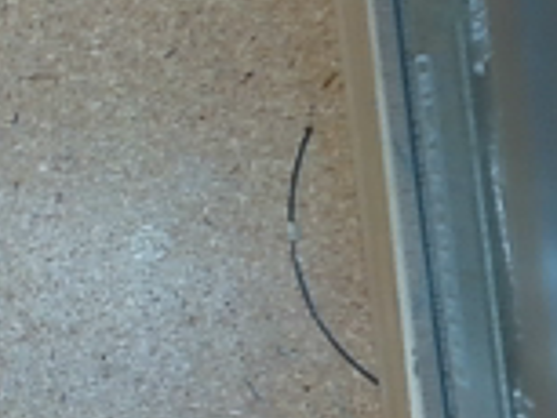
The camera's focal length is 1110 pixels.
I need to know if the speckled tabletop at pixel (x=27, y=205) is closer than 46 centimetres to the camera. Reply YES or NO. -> YES
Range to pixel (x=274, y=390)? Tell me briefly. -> Looks like 31.2 centimetres.
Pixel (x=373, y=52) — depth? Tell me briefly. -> About 23.2 centimetres from the camera.
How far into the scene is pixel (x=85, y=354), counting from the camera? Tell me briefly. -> Around 30.8 centimetres.
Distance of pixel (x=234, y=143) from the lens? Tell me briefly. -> Maybe 30.4 centimetres.
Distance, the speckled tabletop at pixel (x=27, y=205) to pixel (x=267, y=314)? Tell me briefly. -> Close to 7.1 centimetres.
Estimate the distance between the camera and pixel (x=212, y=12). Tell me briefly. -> Roughly 29.9 centimetres.
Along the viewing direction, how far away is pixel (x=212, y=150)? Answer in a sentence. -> I'd estimate 30.4 centimetres.
